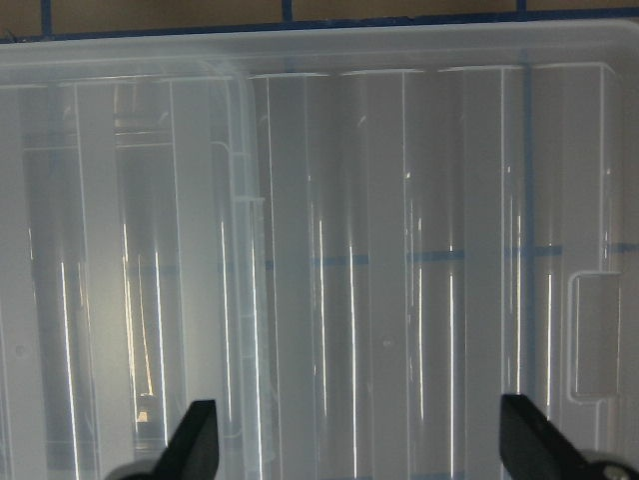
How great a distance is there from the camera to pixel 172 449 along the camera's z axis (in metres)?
0.116

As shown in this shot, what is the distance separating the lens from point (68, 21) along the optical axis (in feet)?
1.530

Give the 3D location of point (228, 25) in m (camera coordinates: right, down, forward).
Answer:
(-0.095, -0.218, 0.471)

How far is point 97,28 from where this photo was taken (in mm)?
467

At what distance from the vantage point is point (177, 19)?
0.469 m

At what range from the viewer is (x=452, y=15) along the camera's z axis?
0.467 m

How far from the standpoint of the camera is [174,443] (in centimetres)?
11.9

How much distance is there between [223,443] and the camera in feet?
1.418

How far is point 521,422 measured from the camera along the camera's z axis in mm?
130

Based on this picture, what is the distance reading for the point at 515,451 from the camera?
13.4cm
